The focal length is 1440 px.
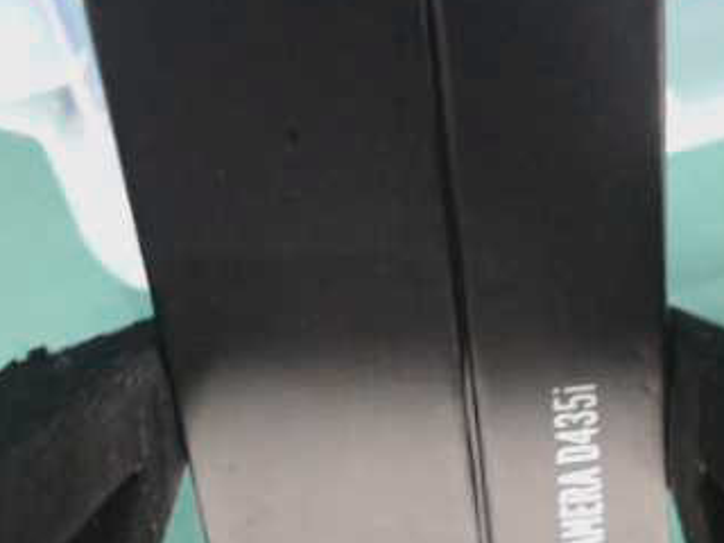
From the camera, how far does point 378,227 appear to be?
0.456ft

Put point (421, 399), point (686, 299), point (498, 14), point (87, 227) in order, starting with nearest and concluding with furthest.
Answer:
point (498, 14) < point (421, 399) < point (87, 227) < point (686, 299)

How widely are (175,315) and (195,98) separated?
0.024 meters

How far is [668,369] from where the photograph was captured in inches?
5.98

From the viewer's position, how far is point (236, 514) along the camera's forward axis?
158 millimetres

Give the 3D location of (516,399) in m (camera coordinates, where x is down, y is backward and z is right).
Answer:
(0.013, -0.149, 0.016)

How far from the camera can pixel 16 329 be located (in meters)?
0.527

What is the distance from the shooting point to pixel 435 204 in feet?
0.451

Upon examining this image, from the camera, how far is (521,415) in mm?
150

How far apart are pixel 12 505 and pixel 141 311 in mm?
423

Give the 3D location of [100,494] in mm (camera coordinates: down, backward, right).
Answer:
(20, -131, -24)

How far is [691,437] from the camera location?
14.7cm

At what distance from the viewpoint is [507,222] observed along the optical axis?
0.139 m

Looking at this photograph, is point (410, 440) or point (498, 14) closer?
point (498, 14)

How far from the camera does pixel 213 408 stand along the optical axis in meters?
0.151

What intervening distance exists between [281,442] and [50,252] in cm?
37.6

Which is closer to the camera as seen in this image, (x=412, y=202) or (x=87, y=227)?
(x=412, y=202)

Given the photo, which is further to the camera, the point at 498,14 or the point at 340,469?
the point at 340,469

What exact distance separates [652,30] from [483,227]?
2.5cm

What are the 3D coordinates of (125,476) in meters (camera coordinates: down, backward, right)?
(0.020, -0.139, -0.023)

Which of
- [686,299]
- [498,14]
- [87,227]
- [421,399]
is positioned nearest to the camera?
[498,14]

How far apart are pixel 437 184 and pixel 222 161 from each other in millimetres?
20

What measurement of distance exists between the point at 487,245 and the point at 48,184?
1.258 ft
